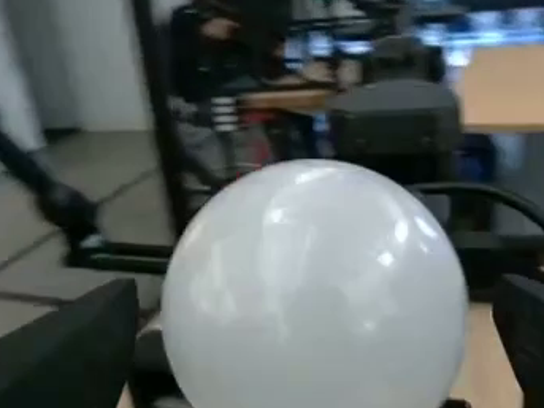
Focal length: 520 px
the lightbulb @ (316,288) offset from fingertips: left by 0.5 centimeters, then up by 1.4 centimeters, then back by 2.0 centimeters
